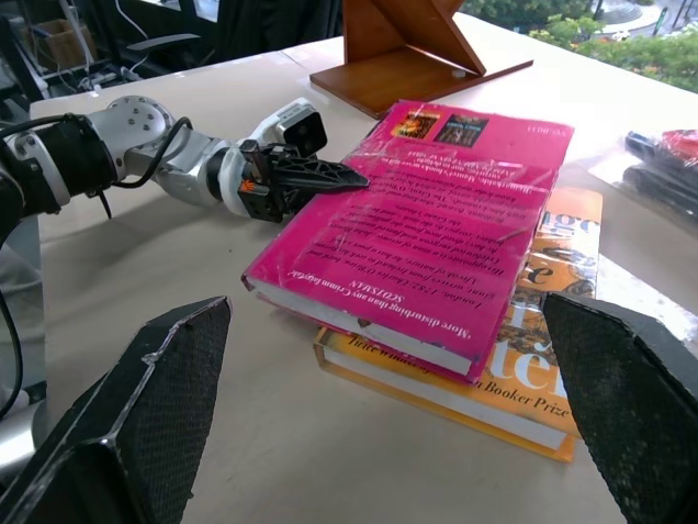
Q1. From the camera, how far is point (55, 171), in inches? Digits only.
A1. 13

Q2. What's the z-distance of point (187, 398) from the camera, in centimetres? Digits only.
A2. 8

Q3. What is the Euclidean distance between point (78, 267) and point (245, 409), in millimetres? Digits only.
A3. 201

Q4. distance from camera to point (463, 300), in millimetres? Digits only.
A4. 231

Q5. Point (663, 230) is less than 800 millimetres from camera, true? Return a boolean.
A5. true

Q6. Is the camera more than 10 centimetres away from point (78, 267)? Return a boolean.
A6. true

